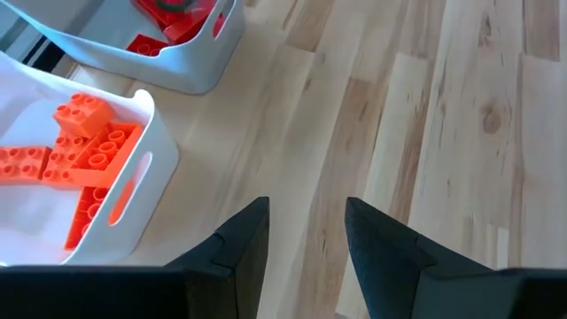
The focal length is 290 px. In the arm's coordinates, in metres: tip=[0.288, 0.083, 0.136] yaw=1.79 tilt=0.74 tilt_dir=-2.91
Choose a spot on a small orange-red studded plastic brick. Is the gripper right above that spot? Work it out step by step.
Small orange-red studded plastic brick: pixel (83, 115)
Going straight down, the gripper lands at: (300, 251)
Error right in the image ~ -0.182 m
Error up in the image ~ 0.105 m
Image right, in the arm's axes = (cos(yaw), sin(yaw)) = (cos(1.79), sin(1.79)) = (-0.217, 0.976)
Image up, in the arm's axes = (-sin(yaw), cos(yaw)) = (-0.976, -0.217)
Move = error right * image right + error up * image up = -0.182 * (-0.217, 0.976) + 0.105 * (-0.976, -0.217) = (-0.063, -0.200) m
Goal = tip + move = (0.288, 0.083) + (-0.063, -0.200) = (0.225, -0.117) m
Length of the move = sqrt((-0.063)**2 + (-0.200)**2) = 0.210 m
Lined up (within 0.02 m)? 0.210 >= 0.02, so no
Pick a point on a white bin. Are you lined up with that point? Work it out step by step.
White bin: pixel (38, 206)
Going straight down, the gripper lands at: (300, 251)
Error right in the image ~ -0.236 m
Error up in the image ~ 0.038 m
Image right, in the arm's axes = (cos(yaw), sin(yaw)) = (cos(1.79), sin(1.79)) = (-0.217, 0.976)
Image up, in the arm's axes = (-sin(yaw), cos(yaw)) = (-0.976, -0.217)
Move = error right * image right + error up * image up = -0.236 * (-0.217, 0.976) + 0.038 * (-0.976, -0.217) = (0.014, -0.239) m
Goal = tip + move = (0.288, 0.083) + (0.014, -0.239) = (0.302, -0.156) m
Length of the move = sqrt(0.014**2 + (-0.239)**2) = 0.239 m
Lined up (within 0.02 m)? 0.239 >= 0.02, so no
